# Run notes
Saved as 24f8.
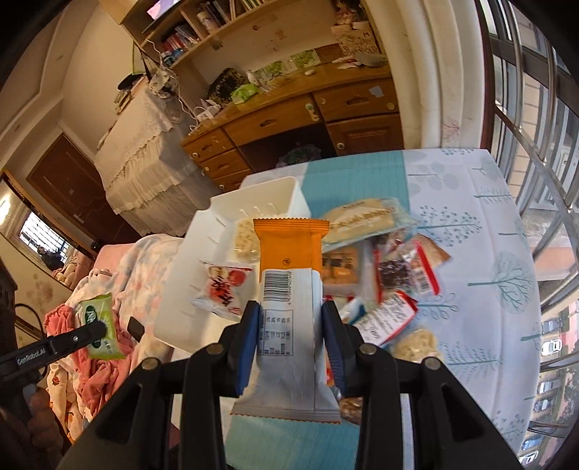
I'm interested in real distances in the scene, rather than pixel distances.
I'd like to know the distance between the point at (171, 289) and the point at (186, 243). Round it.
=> About 10 cm.
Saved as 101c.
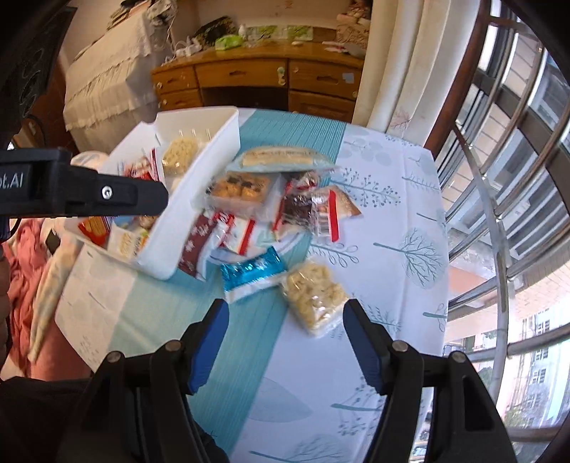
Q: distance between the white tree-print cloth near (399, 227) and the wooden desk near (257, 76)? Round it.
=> About 91 cm.
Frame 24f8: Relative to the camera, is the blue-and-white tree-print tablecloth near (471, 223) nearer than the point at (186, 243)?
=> Yes.
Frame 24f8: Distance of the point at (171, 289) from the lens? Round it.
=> About 38 cm.
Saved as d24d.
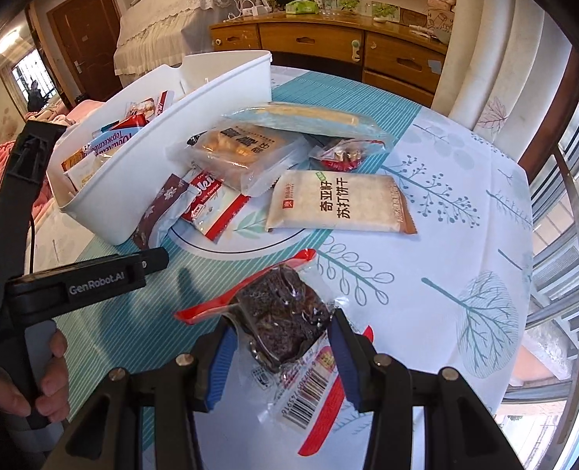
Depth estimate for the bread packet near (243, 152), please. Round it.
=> About 20 cm.
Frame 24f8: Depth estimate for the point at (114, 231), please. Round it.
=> About 257 cm.
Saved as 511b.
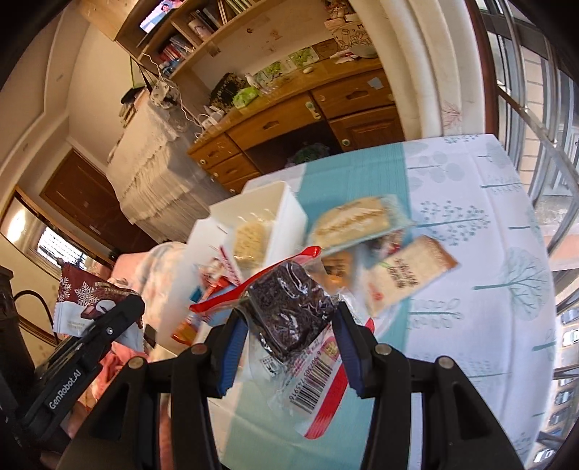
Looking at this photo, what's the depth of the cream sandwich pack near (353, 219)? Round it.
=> About 28 cm.
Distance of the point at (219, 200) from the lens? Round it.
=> About 147 cm.
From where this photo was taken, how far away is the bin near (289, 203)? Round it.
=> About 35 cm.
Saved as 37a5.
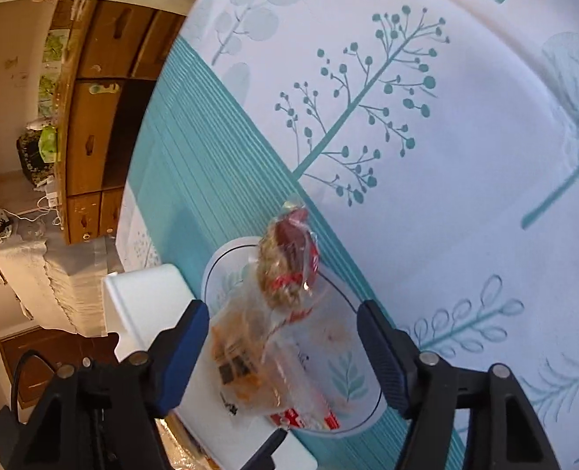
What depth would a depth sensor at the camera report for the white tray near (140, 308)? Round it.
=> About 22 cm.
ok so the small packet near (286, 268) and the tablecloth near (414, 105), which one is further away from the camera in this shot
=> The small packet.
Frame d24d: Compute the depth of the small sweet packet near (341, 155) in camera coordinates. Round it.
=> About 20 cm.
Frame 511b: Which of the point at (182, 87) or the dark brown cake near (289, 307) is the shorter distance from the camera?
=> The dark brown cake near (289, 307).
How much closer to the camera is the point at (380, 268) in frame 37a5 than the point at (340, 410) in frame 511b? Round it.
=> 8 cm.
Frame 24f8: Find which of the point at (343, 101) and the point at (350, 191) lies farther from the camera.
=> The point at (343, 101).
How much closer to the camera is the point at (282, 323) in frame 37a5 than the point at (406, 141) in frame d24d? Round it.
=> 12 cm.
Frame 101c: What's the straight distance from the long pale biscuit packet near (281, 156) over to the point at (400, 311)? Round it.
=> About 27 cm.
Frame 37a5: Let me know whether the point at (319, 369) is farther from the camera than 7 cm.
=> Yes.
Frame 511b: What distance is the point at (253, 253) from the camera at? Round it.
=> About 41 cm.
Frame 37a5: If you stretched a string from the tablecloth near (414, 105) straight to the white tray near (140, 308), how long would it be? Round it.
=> About 27 cm.
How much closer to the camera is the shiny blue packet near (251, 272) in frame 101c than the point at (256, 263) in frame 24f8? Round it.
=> 16 cm.
